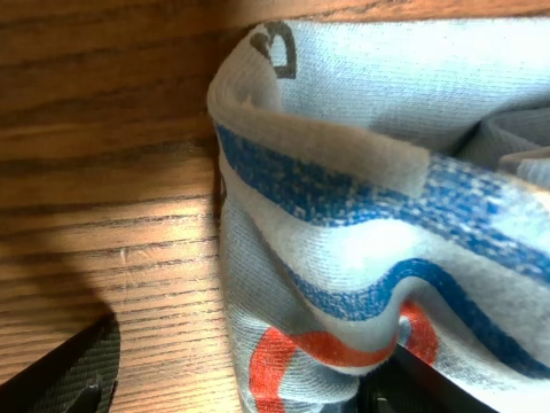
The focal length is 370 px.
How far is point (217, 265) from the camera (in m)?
0.090
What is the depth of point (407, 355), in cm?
7.4
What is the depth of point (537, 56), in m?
0.065
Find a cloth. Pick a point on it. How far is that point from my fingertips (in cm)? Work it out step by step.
Where the fingertips would meet: pixel (232, 339), depth ≈ 9.5 cm
Cloth: pixel (399, 246), depth ≈ 5.7 cm
Forward = object depth - fingertip depth = 5.7 - 9.5 = -3.8 cm
Right of the fingertips ≈ 2.6 cm
Down from the fingertips ≈ -2.8 cm
Distance = √(forward² + right² + down²) = √((-3.8)² + 2.6² + (-2.8)²) = 5.4 cm
